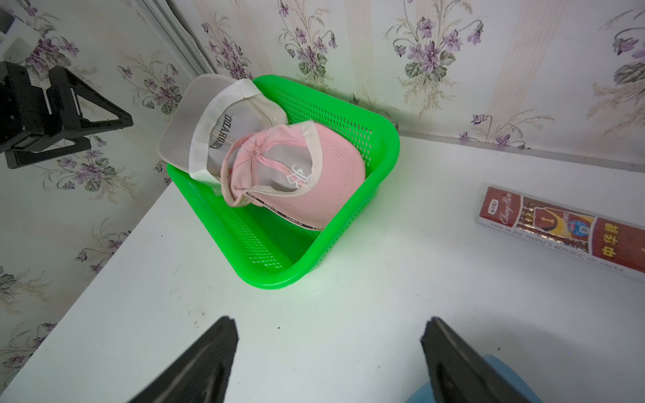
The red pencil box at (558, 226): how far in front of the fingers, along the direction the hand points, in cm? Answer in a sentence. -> Along the tool axis, the red pencil box at (558, 226) sits beyond the tool tip by 16.4 cm.
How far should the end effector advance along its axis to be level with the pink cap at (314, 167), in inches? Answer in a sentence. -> In the gripper's forward direction, the gap from the tips to the pink cap at (314, 167) measures 12.7 in.
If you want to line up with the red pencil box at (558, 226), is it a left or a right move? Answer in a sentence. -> To bring the tool in line with the red pencil box at (558, 226), nudge it right.
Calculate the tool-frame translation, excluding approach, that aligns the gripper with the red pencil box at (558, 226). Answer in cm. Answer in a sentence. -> Aligning the claw with the red pencil box at (558, 226) in the gripper's frame takes 27.4 cm right and 5.7 cm down.
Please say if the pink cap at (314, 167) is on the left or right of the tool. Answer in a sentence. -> Relative to the gripper, the pink cap at (314, 167) is on the left.
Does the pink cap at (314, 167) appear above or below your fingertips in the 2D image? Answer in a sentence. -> In the 2D image, the pink cap at (314, 167) is above the fingertips.
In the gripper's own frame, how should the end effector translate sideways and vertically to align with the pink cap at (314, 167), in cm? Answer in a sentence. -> Aligning the claw with the pink cap at (314, 167) in the gripper frame takes 2.2 cm left and 4.4 cm down.
